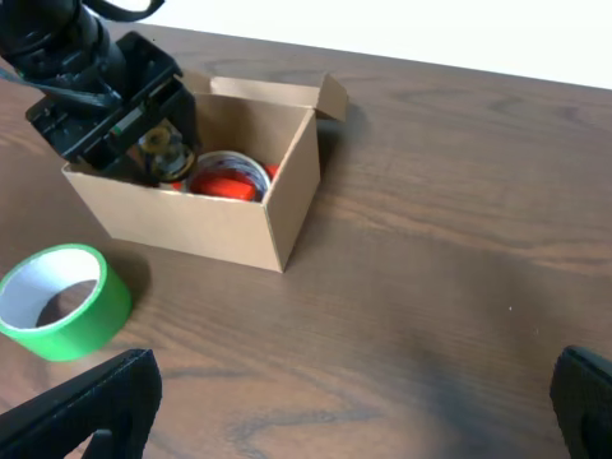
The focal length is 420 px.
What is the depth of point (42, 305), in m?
0.378
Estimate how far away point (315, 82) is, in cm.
61.8
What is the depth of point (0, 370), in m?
0.346
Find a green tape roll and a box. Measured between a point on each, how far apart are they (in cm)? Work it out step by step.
Green tape roll: at (69, 263), depth ≈ 37.5 cm
Box: at (256, 115), depth ≈ 42.3 cm
Gap across the image ≈ 21.8 cm
Depth gap = 42.3 - 37.5 = 4.8 cm
Straight-line distance = √(gap across the image² + depth gap²) = √(21.8² + 4.8²) = 22.3 cm
